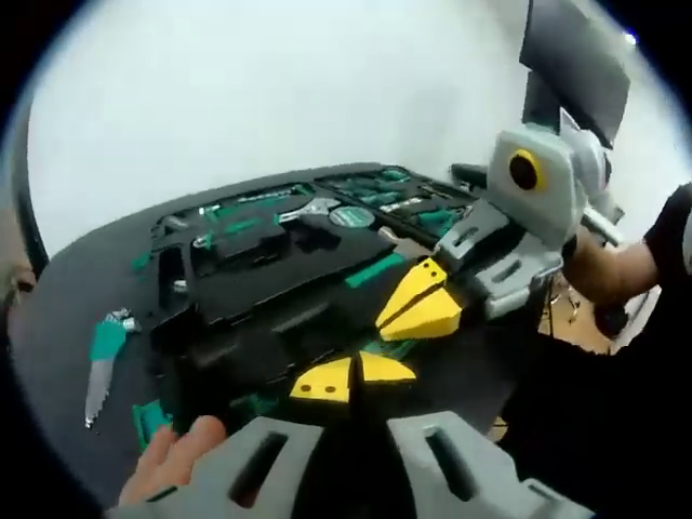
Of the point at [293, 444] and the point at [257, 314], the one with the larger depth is the point at [257, 314].
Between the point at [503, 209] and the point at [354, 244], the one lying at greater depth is the point at [354, 244].
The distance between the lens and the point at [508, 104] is 131.2cm.
